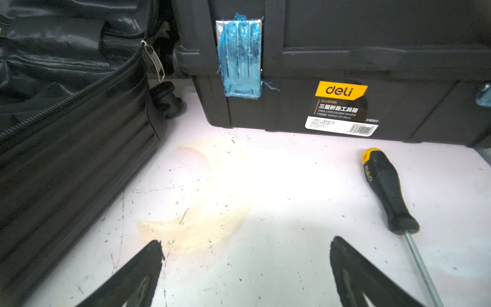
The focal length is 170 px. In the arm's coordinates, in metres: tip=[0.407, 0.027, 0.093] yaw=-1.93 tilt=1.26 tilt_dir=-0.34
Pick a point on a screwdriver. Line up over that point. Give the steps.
Screwdriver: at (381, 173)
Spot straight below the gripper: (249, 281)
Error right in the image ~ 0.141 m
Error up in the image ~ 0.082 m
Image right, in the arm's axes = (cos(yaw), sin(yaw)) = (cos(-1.93), sin(-1.93)) = (-0.352, -0.936)
Image up, in the arm's axes = (-sin(yaw), cos(yaw)) = (0.936, -0.352)
Move = error right * image right + error up * image up = 0.141 * (-0.352, -0.936) + 0.082 * (0.936, -0.352) = (0.027, -0.161) m
Goal = tip + move = (0.407, 0.027) + (0.027, -0.161) = (0.434, -0.134) m
Length of the move = sqrt(0.027**2 + (-0.161)**2) = 0.163 m
Lined up already (within 0.02 m)? 0.163 >= 0.02, so no
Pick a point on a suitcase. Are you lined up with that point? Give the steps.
Suitcase: at (84, 125)
Spot straight below the gripper: (249, 281)
Error right in the image ~ -0.134 m
Error up in the image ~ 0.083 m
Image right, in the arm's axes = (cos(yaw), sin(yaw)) = (cos(-1.93), sin(-1.93)) = (-0.352, -0.936)
Image up, in the arm's axes = (-sin(yaw), cos(yaw)) = (0.936, -0.352)
Move = error right * image right + error up * image up = -0.134 * (-0.352, -0.936) + 0.083 * (0.936, -0.352) = (0.125, 0.096) m
Goal = tip + move = (0.407, 0.027) + (0.125, 0.096) = (0.532, 0.123) m
Length of the move = sqrt(0.125**2 + 0.096**2) = 0.158 m
Lined up (within 0.02 m)? 0.158 >= 0.02, so no
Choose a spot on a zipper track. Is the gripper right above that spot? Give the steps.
Zipper track: at (64, 103)
Spot straight below the gripper: (249, 281)
Error right in the image ~ -0.131 m
Error up in the image ~ 0.078 m
Image right, in the arm's axes = (cos(yaw), sin(yaw)) = (cos(-1.93), sin(-1.93)) = (-0.352, -0.936)
Image up, in the arm's axes = (-sin(yaw), cos(yaw)) = (0.936, -0.352)
Move = error right * image right + error up * image up = -0.131 * (-0.352, -0.936) + 0.078 * (0.936, -0.352) = (0.119, 0.095) m
Goal = tip + move = (0.407, 0.027) + (0.119, 0.095) = (0.526, 0.122) m
Length of the move = sqrt(0.119**2 + 0.095**2) = 0.152 m
Lined up (within 0.02 m)? 0.152 >= 0.02, so no
